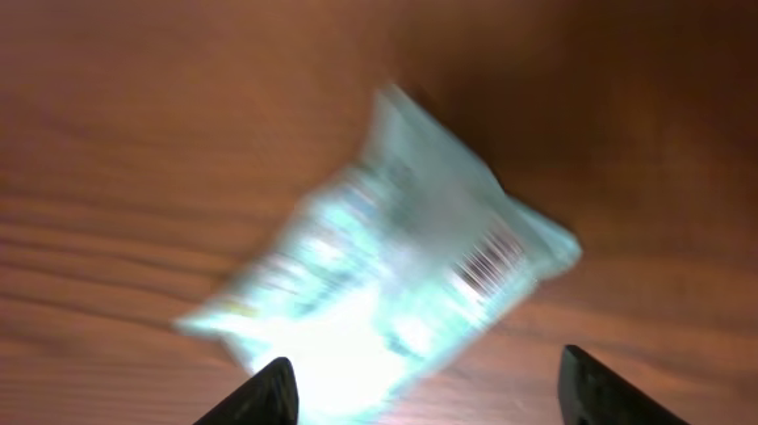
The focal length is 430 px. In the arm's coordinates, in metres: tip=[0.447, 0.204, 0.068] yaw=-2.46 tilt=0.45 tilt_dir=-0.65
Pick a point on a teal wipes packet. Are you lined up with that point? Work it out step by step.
Teal wipes packet: at (410, 253)
Where the gripper would land: (437, 324)
Gap right in the picture ≈ -0.011 m
Gap up in the picture ≈ 0.028 m
Picture right, in the arm's axes = (cos(yaw), sin(yaw)) = (cos(-2.46), sin(-2.46)) = (-0.777, -0.630)
Picture up, in the arm's axes = (-sin(yaw), cos(yaw)) = (0.630, -0.777)
Move = gap right × picture right + gap up × picture up = -0.011 × (-0.777, -0.630) + 0.028 × (0.630, -0.777) = (0.026, -0.015) m
New position = tip + move = (0.447, 0.204) + (0.026, -0.015) = (0.473, 0.189) m
Length of the move = √(0.026² + (-0.015)²) = 0.030 m
Lined up (within 0.02 m)? 0.030 ≥ 0.02, so no
